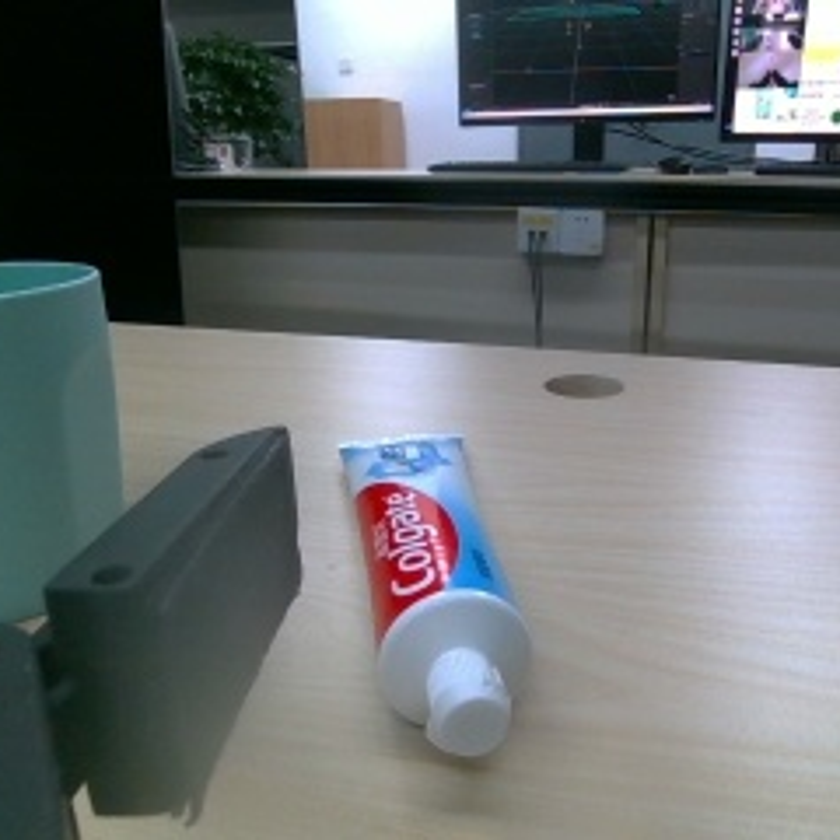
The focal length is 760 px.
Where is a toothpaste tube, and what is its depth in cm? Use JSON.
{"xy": [446, 617], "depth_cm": 17.9}
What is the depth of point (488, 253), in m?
1.53
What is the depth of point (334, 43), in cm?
280.9
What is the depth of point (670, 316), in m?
1.52
